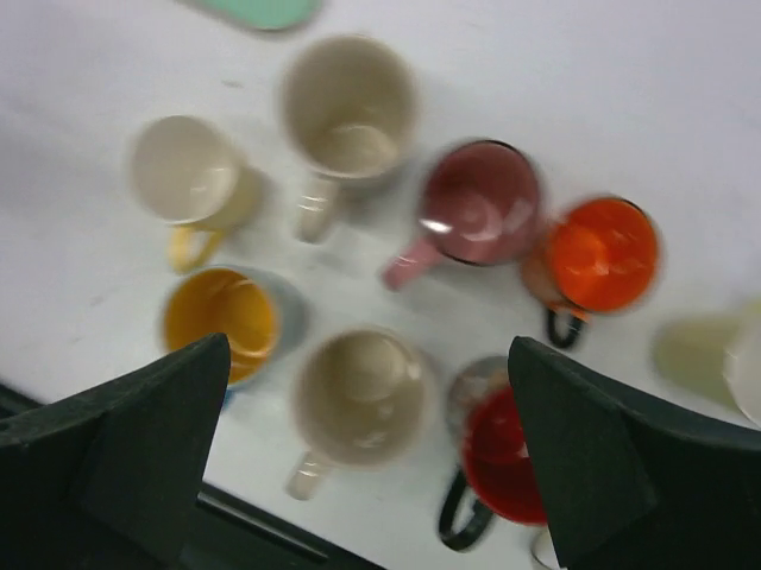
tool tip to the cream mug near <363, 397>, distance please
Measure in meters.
0.286

